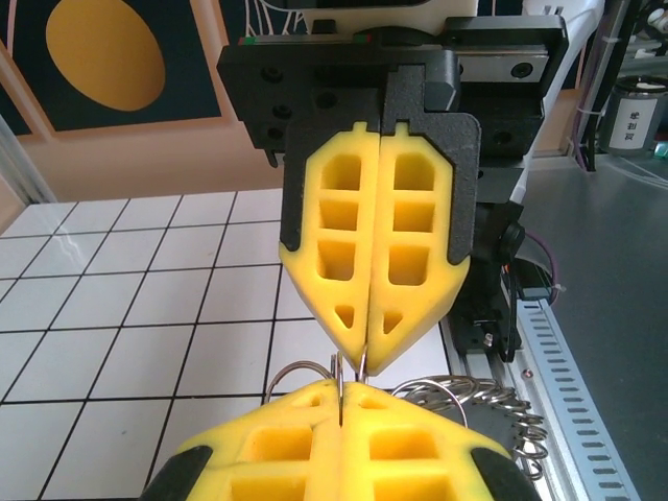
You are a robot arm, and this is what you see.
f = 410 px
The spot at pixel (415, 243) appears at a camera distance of 10.7 centimeters.
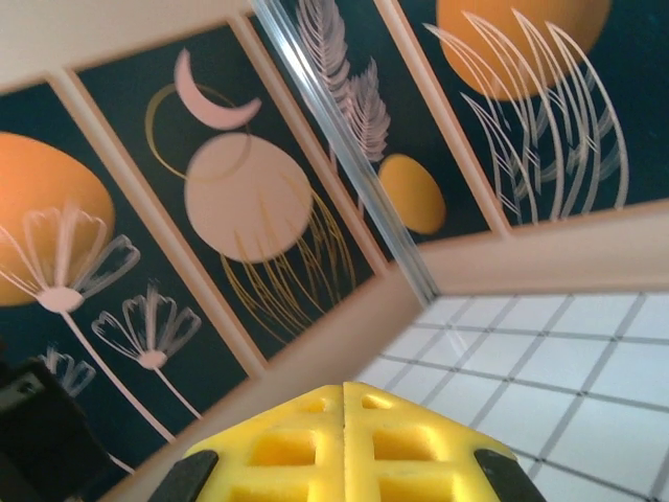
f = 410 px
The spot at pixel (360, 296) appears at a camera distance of 90.7 centimeters.
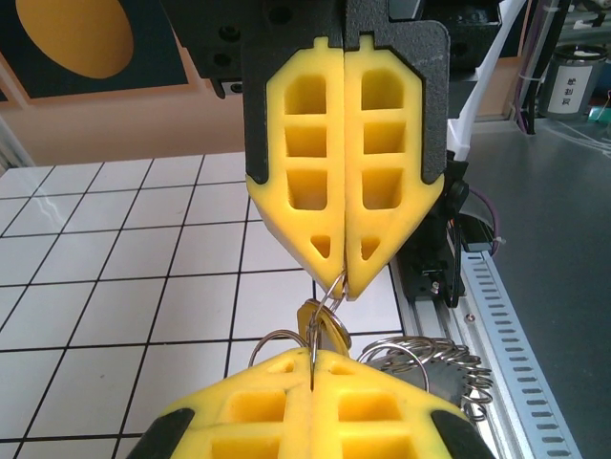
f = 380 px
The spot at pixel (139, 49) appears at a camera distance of 65.3 centimeters.
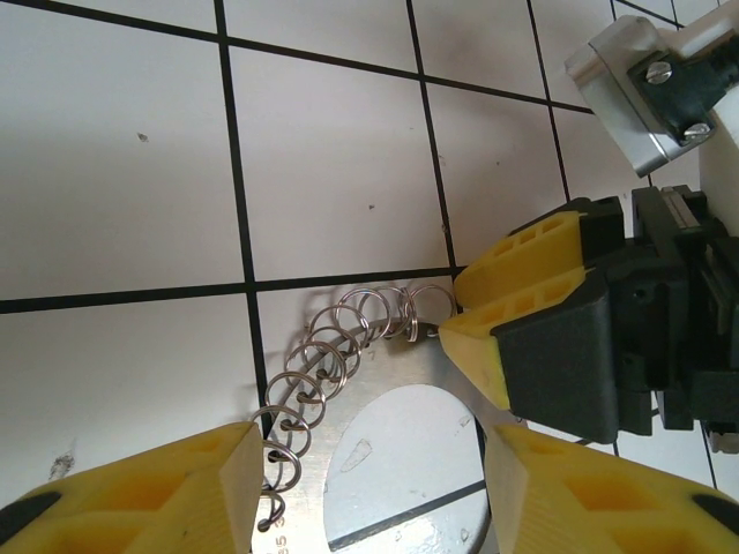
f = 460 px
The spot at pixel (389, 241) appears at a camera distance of 20.5 centimeters.
